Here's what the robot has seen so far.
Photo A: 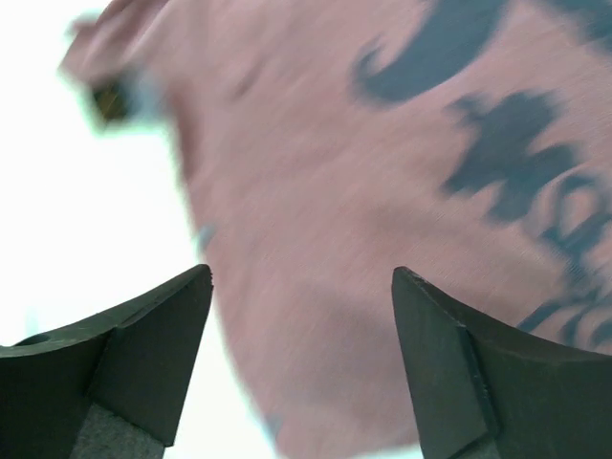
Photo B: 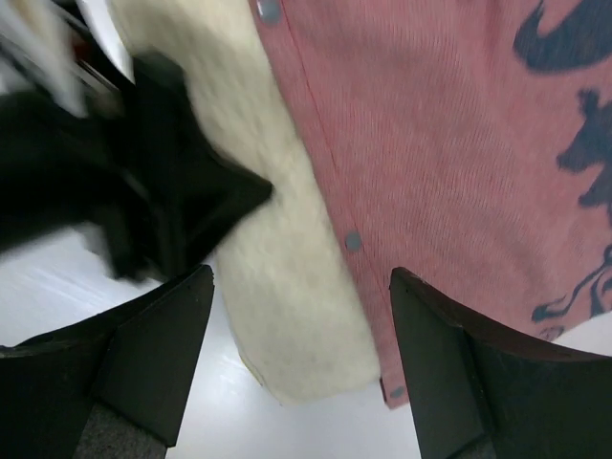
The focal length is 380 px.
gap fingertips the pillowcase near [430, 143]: 5.5 inches.
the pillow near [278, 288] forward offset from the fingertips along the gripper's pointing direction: 1.7 inches.
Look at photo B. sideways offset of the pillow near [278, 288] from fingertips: Left by 0.6 inches.
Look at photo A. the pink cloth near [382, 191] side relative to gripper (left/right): Right.
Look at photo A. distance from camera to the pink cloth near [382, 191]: 9.6 inches.
